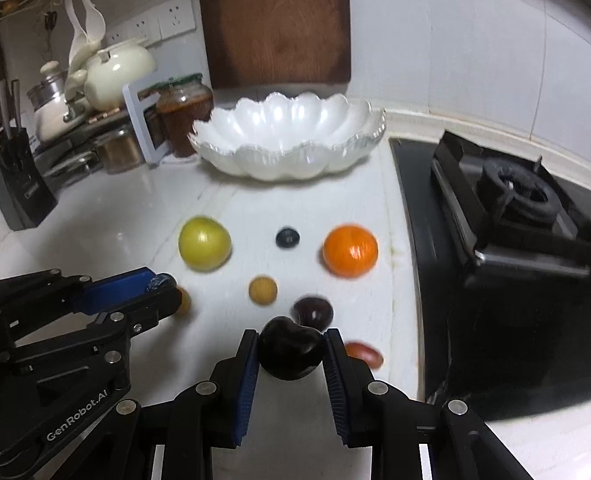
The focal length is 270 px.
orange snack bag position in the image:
Not in view
